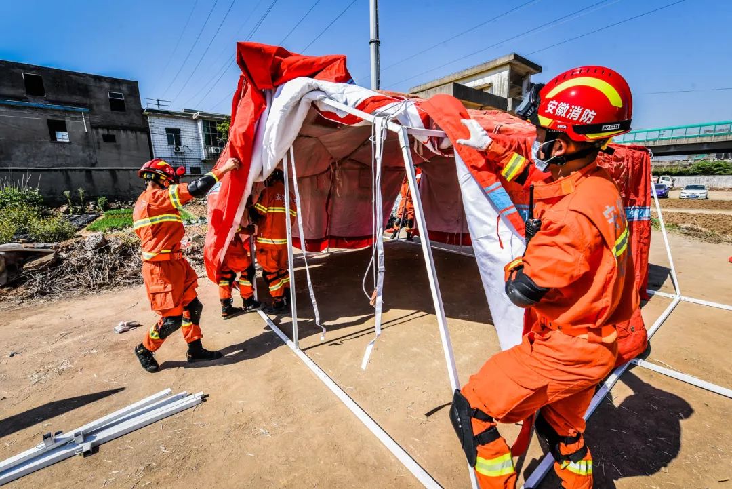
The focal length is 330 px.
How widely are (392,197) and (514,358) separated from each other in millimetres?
5865

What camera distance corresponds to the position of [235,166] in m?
3.38

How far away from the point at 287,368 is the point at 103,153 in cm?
2525

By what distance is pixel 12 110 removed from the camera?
58.6ft

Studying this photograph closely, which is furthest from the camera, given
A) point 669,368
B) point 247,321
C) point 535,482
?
point 247,321

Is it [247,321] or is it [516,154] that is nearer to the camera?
[516,154]

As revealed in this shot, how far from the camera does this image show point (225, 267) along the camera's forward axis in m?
4.27

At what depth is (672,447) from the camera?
7.32 feet

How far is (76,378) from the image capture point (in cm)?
308

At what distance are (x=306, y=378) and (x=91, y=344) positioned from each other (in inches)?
104

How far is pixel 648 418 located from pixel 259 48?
4.63m

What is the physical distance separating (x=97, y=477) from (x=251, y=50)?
3.60 metres

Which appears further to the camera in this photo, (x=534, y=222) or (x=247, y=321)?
(x=247, y=321)

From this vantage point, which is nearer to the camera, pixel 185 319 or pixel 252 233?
pixel 185 319

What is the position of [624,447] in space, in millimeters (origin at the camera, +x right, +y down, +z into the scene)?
(1770, 1392, 2230)

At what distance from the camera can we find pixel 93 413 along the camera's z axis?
2635 mm

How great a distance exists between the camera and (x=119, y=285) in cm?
562

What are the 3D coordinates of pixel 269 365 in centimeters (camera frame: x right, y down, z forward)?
(-96, 121, 326)

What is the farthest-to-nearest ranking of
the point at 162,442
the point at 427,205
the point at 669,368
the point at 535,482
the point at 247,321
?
the point at 427,205, the point at 247,321, the point at 669,368, the point at 162,442, the point at 535,482

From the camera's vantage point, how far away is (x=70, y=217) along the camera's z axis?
13.0 meters

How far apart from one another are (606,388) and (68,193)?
2013 centimetres

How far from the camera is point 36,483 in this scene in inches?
79.7

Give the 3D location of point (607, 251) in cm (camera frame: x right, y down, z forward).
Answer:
(99, 3, 133)
